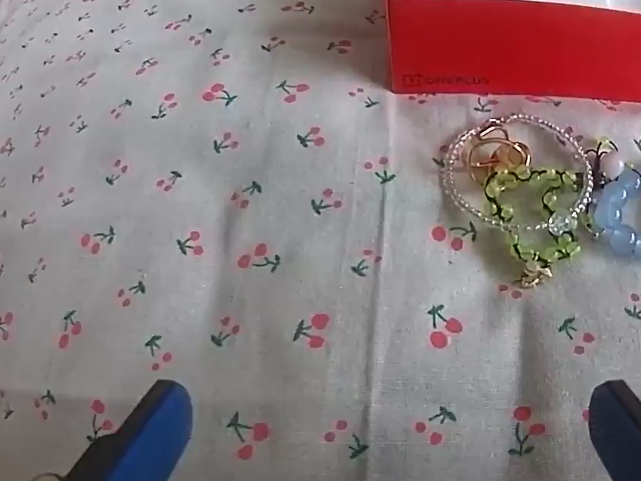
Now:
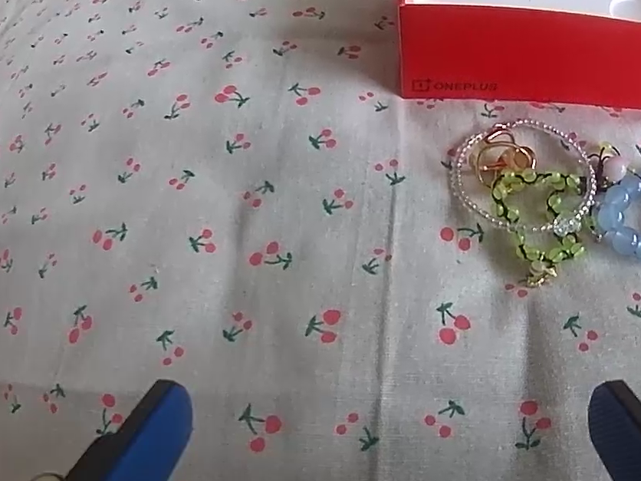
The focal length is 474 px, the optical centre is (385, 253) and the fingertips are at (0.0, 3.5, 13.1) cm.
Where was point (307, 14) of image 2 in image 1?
[297, 8]
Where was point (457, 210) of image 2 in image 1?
[449, 209]
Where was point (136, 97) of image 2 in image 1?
[124, 97]
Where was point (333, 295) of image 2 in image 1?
[321, 299]
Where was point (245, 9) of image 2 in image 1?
[234, 5]
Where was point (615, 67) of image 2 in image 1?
[612, 59]
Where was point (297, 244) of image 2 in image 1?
[285, 246]
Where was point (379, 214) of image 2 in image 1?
[368, 214]
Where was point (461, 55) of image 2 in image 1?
[452, 48]
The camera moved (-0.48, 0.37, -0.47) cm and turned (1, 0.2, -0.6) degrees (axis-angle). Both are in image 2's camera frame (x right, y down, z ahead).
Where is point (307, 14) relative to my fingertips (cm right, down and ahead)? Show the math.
In image 1: (297, 8)
Lens distortion: too large to triangulate
Estimated depth ≈ 24.4 cm
Right of the camera ≈ -4.5 cm
Down from the camera ≈ -13.7 cm
From the fingertips = (right, down, depth) - fingertips = (-4.5, -13.7, 24.4) - (0.0, 3.5, 13.1) = (-4.5, -17.2, 11.3) cm
Is that point where the fingertips would close? no
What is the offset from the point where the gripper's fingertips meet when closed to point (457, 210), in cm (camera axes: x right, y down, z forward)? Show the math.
In image 1: (449, 209)
Lens distortion: small
Corrected for the turn = (449, 209) rotated by (-1, -0.2, 0.6) degrees = (448, 218)
Shift in x = 448 - 457 = -9 px, too small to triangulate
Estimated depth ≈ 19.1 cm
Right of the camera = (x - centre x) · depth / focal length = (457 - 385) · 19.1 / 474 = 2.9 cm
Down from the camera = (y - centre y) · depth / focal length = (210 - 253) · 19.1 / 474 = -1.7 cm
From the fingertips = (right, down, depth) - fingertips = (2.9, -1.7, 19.1) - (0.0, 3.5, 13.1) = (2.9, -5.2, 6.0) cm
Is that point where the fingertips would close? no
